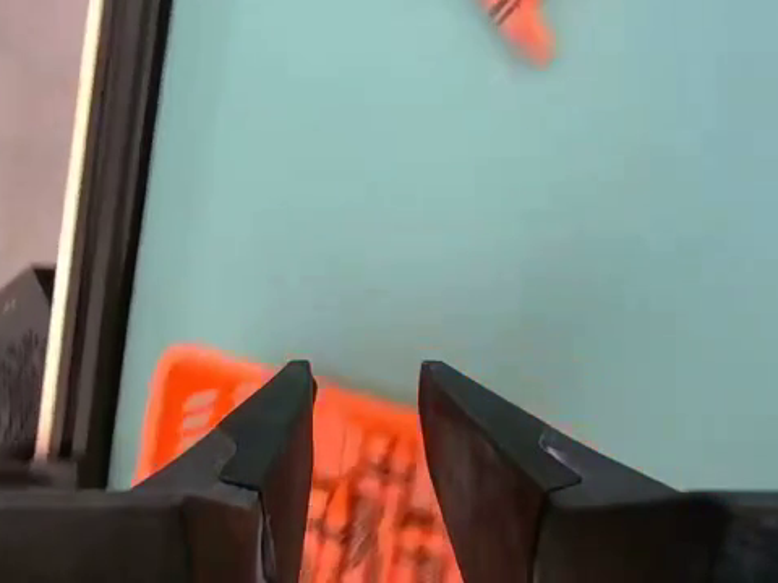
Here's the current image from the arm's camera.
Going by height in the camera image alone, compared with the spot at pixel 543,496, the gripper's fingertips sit higher.
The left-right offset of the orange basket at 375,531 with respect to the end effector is 1.0 cm right.
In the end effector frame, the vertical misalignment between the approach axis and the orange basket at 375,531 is 8.4 cm down.
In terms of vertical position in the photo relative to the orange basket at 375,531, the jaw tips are further up.
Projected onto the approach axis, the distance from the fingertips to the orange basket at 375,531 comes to 4.7 cm.
